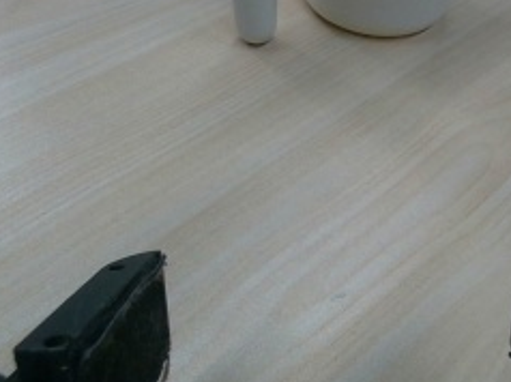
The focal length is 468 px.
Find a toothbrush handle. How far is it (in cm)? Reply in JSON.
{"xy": [254, 14], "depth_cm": 18.4}
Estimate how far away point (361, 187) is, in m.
0.162
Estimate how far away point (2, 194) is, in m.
0.150
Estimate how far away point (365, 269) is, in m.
0.144
